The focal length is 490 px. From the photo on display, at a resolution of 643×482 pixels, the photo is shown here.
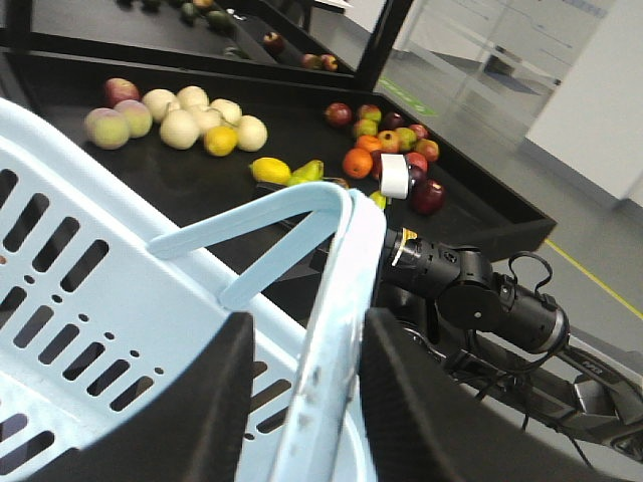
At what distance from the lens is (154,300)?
258 millimetres

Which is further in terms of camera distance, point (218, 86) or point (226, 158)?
point (218, 86)

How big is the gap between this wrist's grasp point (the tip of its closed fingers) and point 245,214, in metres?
0.094

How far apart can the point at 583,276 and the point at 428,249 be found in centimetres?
311.6

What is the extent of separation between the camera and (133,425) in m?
0.073

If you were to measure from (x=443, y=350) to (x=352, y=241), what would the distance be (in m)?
0.415

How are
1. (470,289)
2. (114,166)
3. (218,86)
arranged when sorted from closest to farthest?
(470,289) < (114,166) < (218,86)

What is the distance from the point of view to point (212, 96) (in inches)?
52.27

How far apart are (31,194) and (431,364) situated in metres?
0.212

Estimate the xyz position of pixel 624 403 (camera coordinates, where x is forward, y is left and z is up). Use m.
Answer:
(0.520, -0.329, -0.189)

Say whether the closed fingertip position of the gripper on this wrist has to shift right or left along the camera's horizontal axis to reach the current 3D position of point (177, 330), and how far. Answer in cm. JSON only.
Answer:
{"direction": "left", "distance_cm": 7.1}

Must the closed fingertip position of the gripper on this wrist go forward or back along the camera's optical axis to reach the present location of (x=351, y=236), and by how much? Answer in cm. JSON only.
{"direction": "forward", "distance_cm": 2.5}

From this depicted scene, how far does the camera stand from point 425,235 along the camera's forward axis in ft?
3.851

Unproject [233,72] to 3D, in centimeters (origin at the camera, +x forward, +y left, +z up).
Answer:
(145.1, 21.9, 43.4)

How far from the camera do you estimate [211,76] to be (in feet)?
4.221

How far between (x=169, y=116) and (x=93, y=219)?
84.6 cm

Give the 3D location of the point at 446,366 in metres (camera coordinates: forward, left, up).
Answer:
(0.514, -0.142, -0.149)

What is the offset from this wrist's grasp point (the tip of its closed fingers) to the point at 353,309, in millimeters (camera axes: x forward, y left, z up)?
(5, -11, 8)

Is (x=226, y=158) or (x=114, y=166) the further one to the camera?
(x=226, y=158)

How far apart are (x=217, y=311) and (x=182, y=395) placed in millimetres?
176

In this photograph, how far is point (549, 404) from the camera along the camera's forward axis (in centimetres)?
53.6

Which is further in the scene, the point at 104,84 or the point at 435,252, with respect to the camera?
the point at 104,84

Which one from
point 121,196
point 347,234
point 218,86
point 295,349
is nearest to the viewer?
point 347,234

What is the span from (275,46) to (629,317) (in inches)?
102.04

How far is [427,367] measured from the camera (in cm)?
9.0

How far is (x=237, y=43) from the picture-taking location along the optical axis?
177.3 centimetres

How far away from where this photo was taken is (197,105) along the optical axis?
44.33 inches
